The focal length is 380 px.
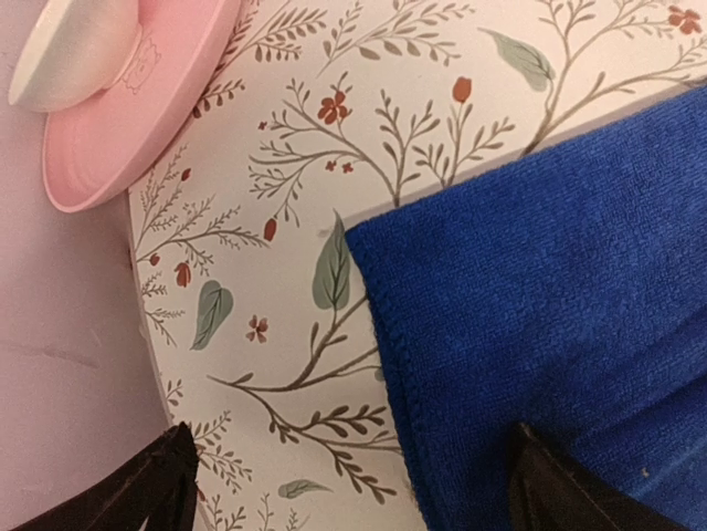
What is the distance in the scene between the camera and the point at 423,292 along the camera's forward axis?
106 millimetres

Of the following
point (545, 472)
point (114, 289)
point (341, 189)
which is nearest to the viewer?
point (545, 472)

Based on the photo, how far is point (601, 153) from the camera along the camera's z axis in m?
0.086

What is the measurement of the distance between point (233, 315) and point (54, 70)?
0.566ft

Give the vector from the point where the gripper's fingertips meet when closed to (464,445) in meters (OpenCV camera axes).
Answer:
(0.033, 0.002, 0.004)

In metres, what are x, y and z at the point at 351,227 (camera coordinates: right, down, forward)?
(0.000, -0.011, 0.124)

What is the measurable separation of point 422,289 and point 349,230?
32 millimetres

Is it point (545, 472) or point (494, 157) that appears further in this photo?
point (494, 157)

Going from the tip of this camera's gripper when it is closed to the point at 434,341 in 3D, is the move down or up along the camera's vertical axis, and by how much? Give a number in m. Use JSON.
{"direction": "up", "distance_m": 0.029}

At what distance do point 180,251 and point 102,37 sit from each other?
14.0 cm

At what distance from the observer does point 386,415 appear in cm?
11.4

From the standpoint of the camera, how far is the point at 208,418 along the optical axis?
0.481ft

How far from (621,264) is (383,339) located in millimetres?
72

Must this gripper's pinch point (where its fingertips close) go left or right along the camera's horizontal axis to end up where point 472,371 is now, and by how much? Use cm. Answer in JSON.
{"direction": "right", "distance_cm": 3.3}

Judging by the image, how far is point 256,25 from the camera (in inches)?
6.15

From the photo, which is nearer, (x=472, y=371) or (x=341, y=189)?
(x=472, y=371)

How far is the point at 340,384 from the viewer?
0.399ft

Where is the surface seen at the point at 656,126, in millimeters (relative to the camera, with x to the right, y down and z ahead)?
(90, -39, 81)

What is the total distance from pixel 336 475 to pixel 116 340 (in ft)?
0.600

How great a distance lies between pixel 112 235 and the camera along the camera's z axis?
243mm

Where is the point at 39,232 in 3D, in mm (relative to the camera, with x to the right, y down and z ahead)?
(-204, -18, 189)

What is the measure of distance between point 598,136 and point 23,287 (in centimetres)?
28.6

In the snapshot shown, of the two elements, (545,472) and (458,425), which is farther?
(458,425)

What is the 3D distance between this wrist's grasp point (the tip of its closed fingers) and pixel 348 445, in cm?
2.7

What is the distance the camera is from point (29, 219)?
0.605 feet

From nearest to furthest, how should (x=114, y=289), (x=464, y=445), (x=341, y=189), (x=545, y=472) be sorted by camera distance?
(x=545, y=472) < (x=464, y=445) < (x=341, y=189) < (x=114, y=289)

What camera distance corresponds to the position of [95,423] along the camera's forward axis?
179 millimetres
